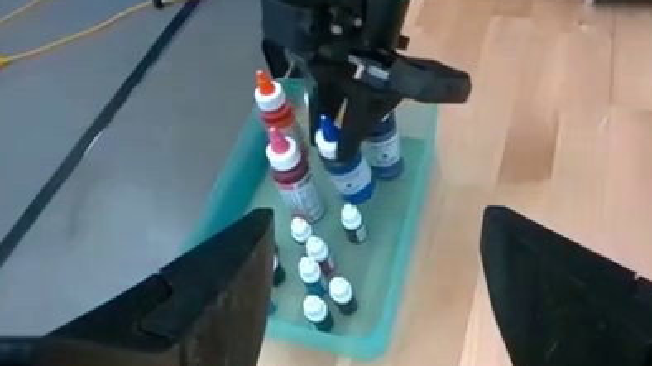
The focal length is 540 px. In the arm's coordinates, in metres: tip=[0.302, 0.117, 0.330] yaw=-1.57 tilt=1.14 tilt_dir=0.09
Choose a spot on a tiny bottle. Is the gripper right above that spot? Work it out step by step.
Tiny bottle: at (340, 288)
Spot straight below the gripper: below the image
Offset right in the image ≈ -0.066 m
Offset up in the image ≈ 0.155 m
Image right, in the arm's axes = (cos(yaw), sin(yaw)) = (cos(-1.57), sin(-1.57)) = (0.001, -1.000)
Image up, in the arm's axes = (-sin(yaw), cos(yaw)) = (1.000, 0.001)
Move = offset right * image right + offset up * image up = -0.066 * (0.001, -1.000) + 0.155 * (1.000, 0.001) = (0.155, 0.066) m
New position = tip + move = (0.302, 0.117) + (0.155, 0.066) = (0.457, 0.183) m
Distance to move = sqrt(0.155^2 + 0.066^2) = 0.168 m
Lined up (within 0.02 m)? 0.168 >= 0.02, so no
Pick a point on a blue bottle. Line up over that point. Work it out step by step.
Blue bottle: at (384, 141)
Spot straight below the gripper: below the image
Offset right in the image ≈ -0.018 m
Offset up in the image ≈ 0.288 m
Image right, in the arm's axes = (cos(yaw), sin(yaw)) = (cos(-1.57), sin(-1.57)) = (0.001, -1.000)
Image up, in the arm's axes = (-sin(yaw), cos(yaw)) = (1.000, 0.001)
Move = offset right * image right + offset up * image up = -0.018 * (0.001, -1.000) + 0.288 * (1.000, 0.001) = (0.288, 0.018) m
New position = tip + move = (0.302, 0.117) + (0.288, 0.018) = (0.590, 0.135) m
Distance to move = sqrt(0.288^2 + 0.018^2) = 0.289 m
Lined up to begin with (within 0.02 m)? 0.289 >= 0.02, so no
